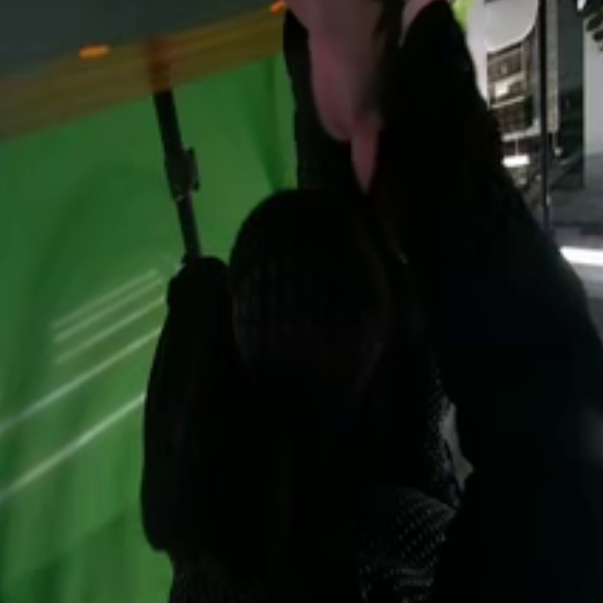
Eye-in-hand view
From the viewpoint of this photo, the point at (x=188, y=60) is 0.316 m away.
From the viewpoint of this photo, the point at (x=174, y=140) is 0.390 m away.
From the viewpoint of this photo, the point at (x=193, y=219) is 0.413 m away.
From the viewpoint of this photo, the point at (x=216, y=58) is 0.341 m away.
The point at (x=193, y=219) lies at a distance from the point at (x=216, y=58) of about 0.122 m.
